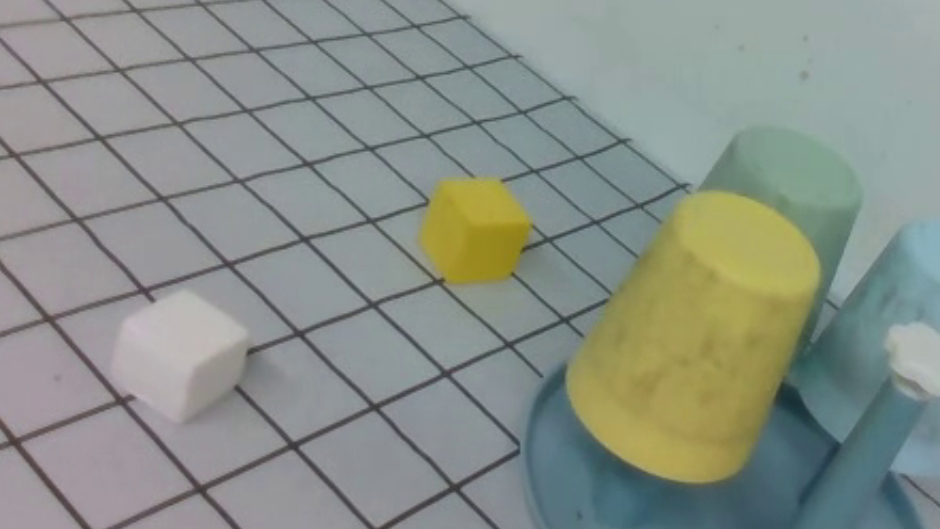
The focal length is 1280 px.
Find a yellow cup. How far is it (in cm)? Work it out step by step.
Pixel: (681, 367)
Edges: (627, 459), (783, 217)
Apparent span = √((783 − 627)² + (459 − 217)²) = 288 px
Actual span ≈ 8.6 cm
Distance from the camera = focal length × actual span ÷ apparent span = 1280 × 8.6 ÷ 288 = 38.2 cm
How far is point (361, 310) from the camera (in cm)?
49.1
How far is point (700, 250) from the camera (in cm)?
36.4
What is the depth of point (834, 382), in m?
0.428
